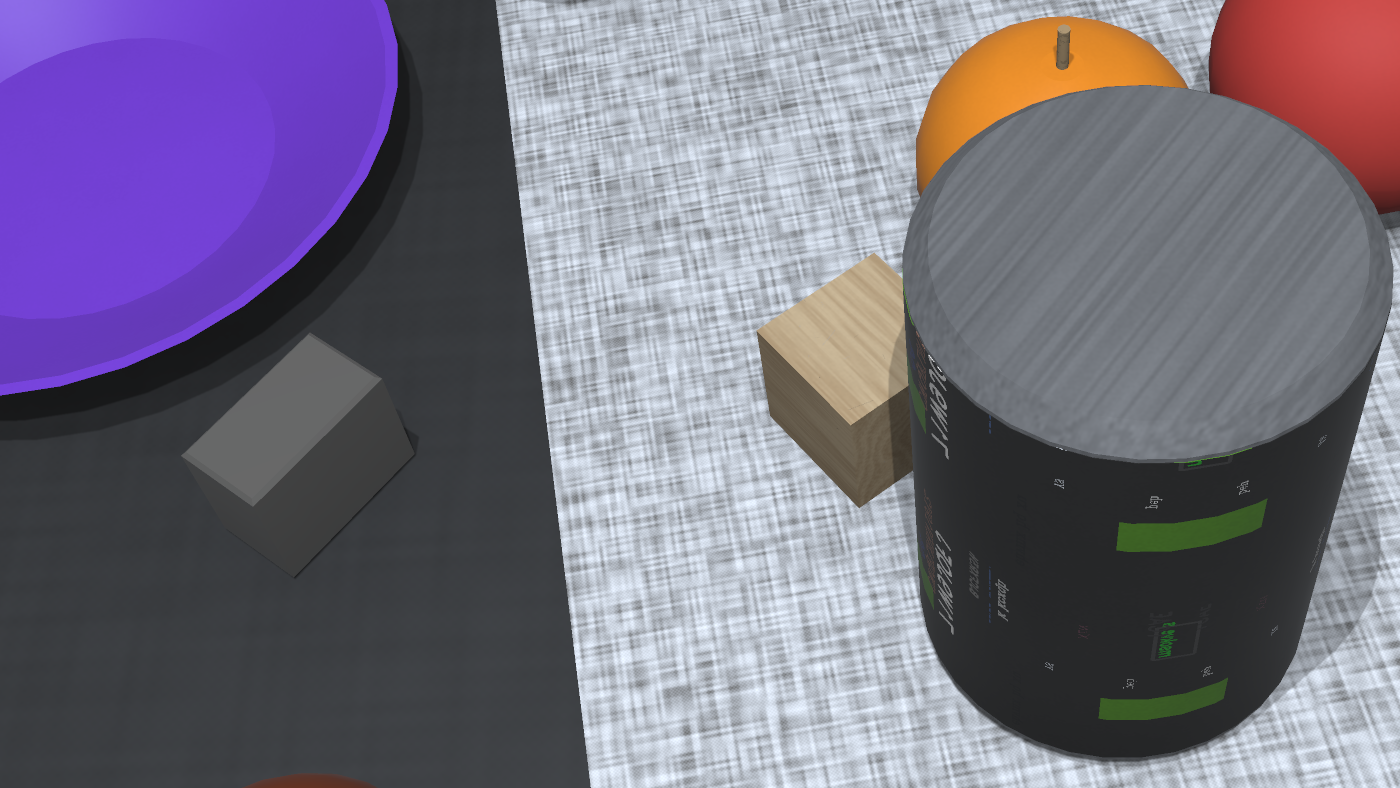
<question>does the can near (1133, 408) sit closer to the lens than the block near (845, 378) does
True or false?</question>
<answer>True</answer>
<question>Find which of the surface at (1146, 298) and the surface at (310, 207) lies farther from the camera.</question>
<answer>The surface at (310, 207)</answer>
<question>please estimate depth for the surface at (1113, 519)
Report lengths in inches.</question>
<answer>11.6 in</answer>
